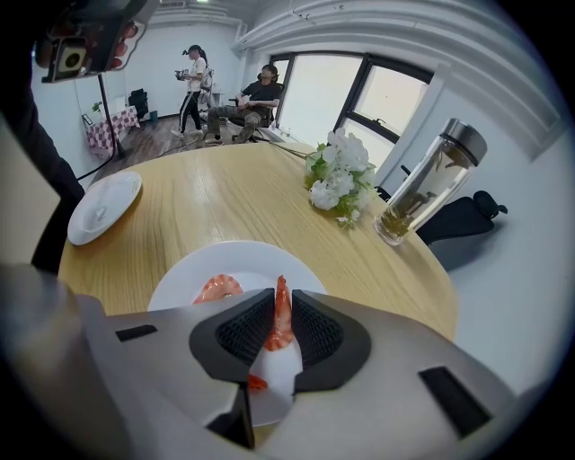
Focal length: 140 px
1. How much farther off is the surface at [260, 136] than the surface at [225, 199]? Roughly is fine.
212cm
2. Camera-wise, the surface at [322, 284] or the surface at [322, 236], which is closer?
the surface at [322, 284]
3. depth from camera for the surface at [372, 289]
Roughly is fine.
13cm
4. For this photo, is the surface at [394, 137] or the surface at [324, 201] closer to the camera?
the surface at [324, 201]
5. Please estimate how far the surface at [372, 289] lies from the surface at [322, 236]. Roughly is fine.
9cm
